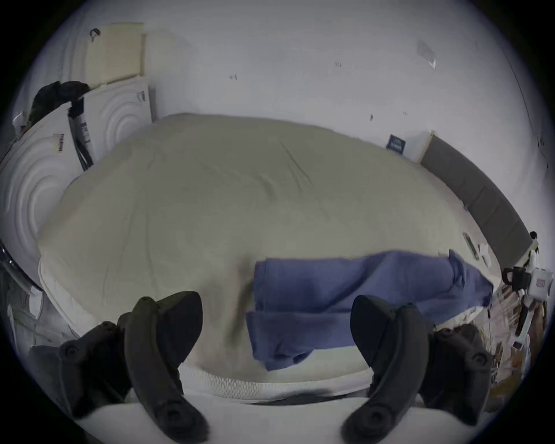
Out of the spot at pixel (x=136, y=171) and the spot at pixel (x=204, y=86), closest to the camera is the spot at pixel (x=136, y=171).
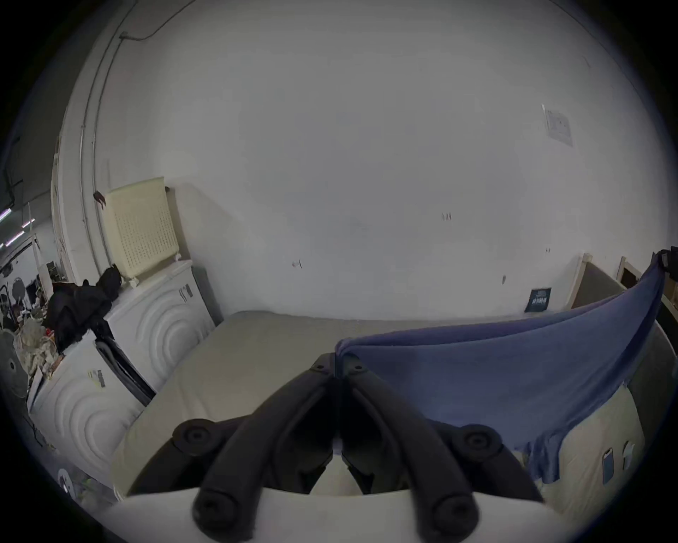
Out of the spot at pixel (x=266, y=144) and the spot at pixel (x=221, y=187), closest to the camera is the spot at pixel (x=266, y=144).
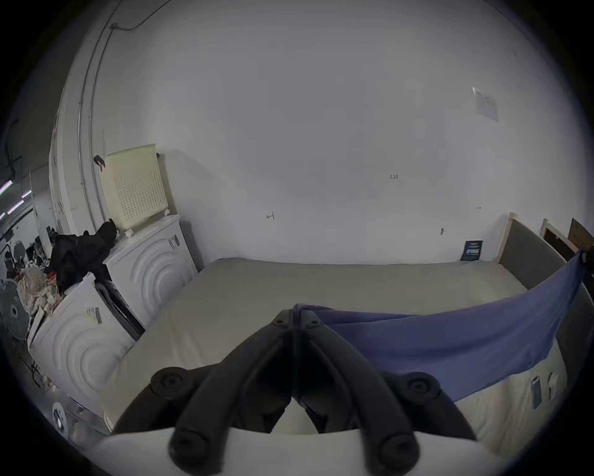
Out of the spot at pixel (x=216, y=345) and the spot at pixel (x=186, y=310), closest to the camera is the spot at pixel (x=216, y=345).
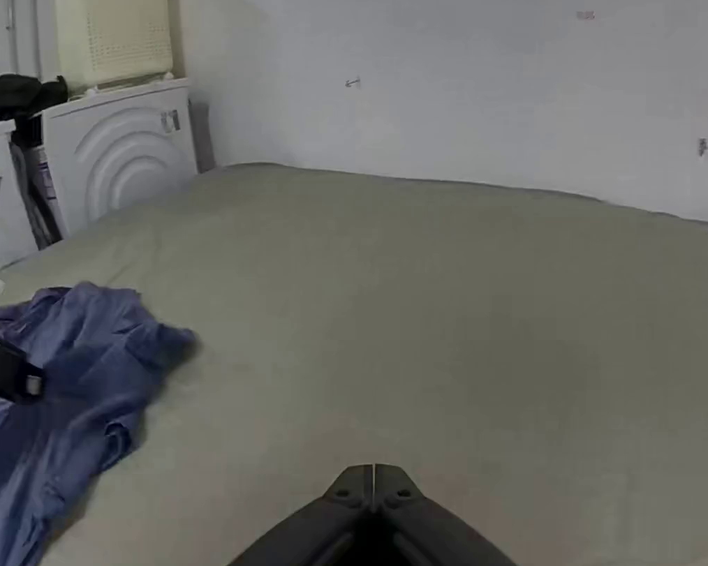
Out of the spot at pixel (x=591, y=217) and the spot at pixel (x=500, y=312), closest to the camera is the spot at pixel (x=500, y=312).
